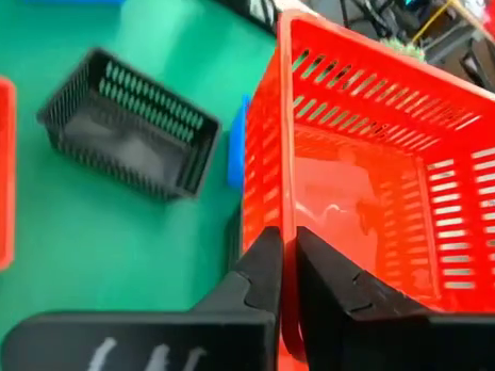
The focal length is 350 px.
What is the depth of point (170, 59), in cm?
46.6
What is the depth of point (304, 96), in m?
0.162
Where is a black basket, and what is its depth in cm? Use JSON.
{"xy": [122, 125], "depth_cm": 37.7}
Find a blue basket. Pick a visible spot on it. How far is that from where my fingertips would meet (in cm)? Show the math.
Where the fingertips would meet: pixel (284, 241), depth ≈ 10.9 cm
Blue basket: pixel (235, 145), depth ≈ 42.7 cm
Forward = object depth - fingertip depth = 42.7 - 10.9 = 31.8 cm
Right of the fingertips ≈ -2.9 cm
Down from the fingertips ≈ -6.4 cm
Total distance = √(forward² + right² + down²) = √(31.8² + (-2.9)² + (-6.4)²) = 32.6 cm
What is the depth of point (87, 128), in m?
0.353
